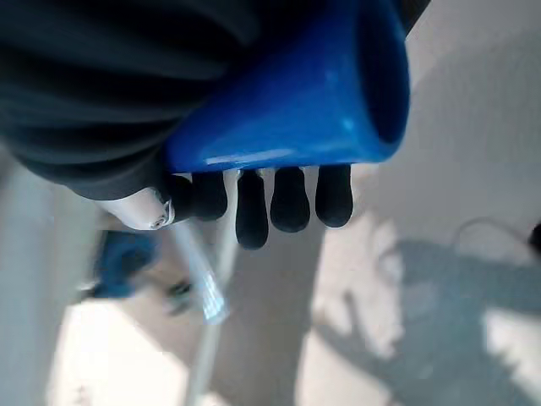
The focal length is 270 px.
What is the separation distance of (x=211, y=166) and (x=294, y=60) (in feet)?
0.145

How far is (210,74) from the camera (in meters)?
0.063

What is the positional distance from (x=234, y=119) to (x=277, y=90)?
0.051 ft

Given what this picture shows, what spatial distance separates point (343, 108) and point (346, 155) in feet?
0.040

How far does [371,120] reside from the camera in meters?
0.059

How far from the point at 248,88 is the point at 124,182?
0.163ft

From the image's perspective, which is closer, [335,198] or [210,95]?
[210,95]

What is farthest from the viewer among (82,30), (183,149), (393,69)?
(183,149)

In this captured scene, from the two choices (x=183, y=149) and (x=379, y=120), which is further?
(x=183, y=149)

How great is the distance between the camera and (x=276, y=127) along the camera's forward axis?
6.7cm

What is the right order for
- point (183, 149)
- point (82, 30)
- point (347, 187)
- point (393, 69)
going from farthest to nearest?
1. point (347, 187)
2. point (183, 149)
3. point (393, 69)
4. point (82, 30)

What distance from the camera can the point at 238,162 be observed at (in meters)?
0.083

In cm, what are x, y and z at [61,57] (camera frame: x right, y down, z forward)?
(-3.5, -2.8, 4.7)

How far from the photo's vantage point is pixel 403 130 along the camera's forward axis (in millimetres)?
69

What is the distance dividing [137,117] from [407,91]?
6.7 cm

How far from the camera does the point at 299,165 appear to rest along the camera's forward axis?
0.077m

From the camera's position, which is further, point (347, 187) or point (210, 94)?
point (347, 187)

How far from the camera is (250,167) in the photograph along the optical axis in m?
0.086

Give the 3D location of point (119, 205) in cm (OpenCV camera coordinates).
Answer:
(-5.1, -0.4, 9.8)

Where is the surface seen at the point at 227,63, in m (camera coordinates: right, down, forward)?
(-0.007, -0.035, 0.062)

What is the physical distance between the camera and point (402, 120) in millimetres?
68

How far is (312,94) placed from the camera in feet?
0.188

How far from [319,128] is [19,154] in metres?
0.070
